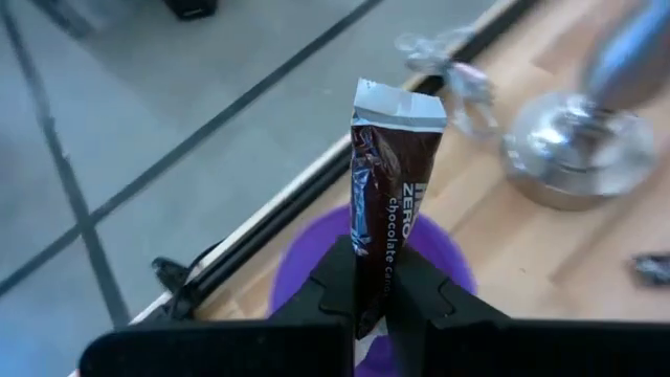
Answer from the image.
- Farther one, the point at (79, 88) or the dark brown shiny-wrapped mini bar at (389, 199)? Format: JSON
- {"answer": "point at (79, 88)"}
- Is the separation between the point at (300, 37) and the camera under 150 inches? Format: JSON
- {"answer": true}
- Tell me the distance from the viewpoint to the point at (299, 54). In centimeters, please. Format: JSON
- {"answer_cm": 171.5}
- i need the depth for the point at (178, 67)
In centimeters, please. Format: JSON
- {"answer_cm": 190.1}
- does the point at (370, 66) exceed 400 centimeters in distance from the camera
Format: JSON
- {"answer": false}
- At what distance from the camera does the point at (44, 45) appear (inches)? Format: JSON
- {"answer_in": 90.5}
